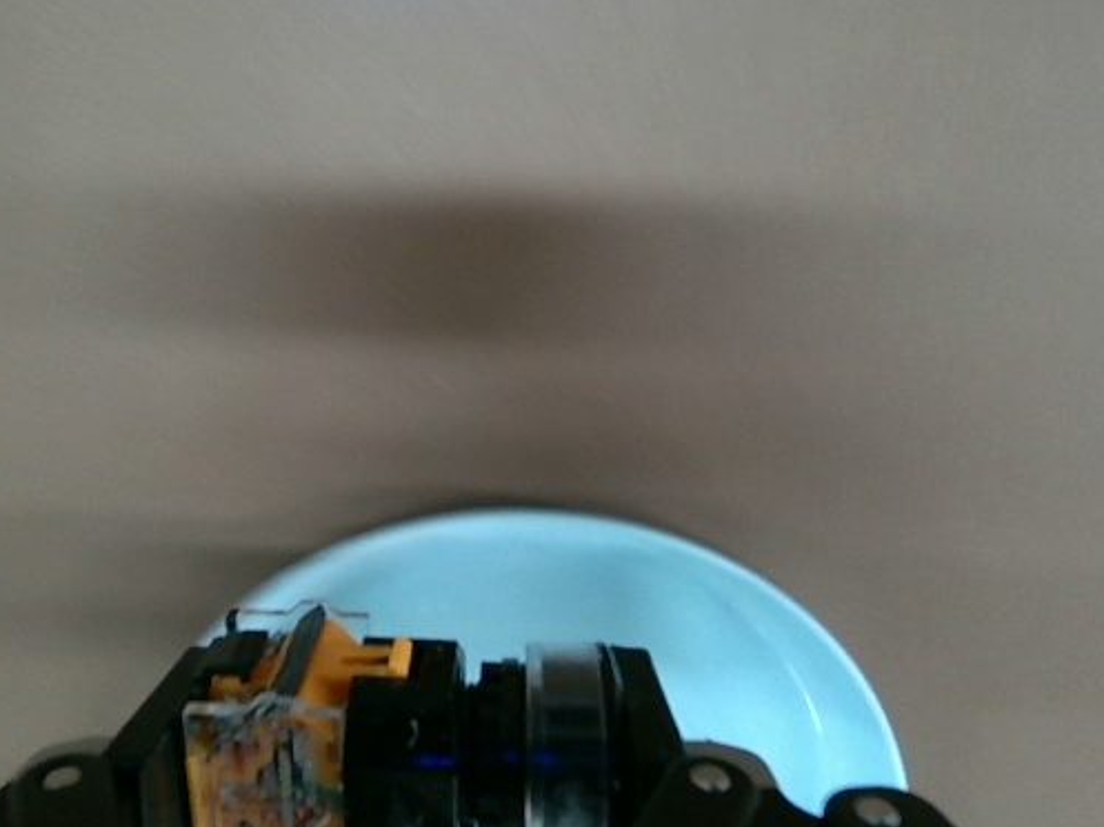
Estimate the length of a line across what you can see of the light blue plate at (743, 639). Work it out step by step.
Actual span ≈ 13.3 cm
Opposite edges: (366, 536), (890, 727)
Span in pixels = √((890 − 366)² + (727 − 536)²) = 558 px
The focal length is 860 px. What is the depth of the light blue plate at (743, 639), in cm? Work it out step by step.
Depth = focal length × actual span / span in pixels = 860 × 13.3 / 558 = 20.5 cm
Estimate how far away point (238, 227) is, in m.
0.189
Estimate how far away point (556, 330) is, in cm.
19.4
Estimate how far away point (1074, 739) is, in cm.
22.0
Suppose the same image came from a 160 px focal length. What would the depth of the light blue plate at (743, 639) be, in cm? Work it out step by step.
Depth = focal length × actual span / span in pixels = 160 × 13.3 / 558 = 3.8 cm
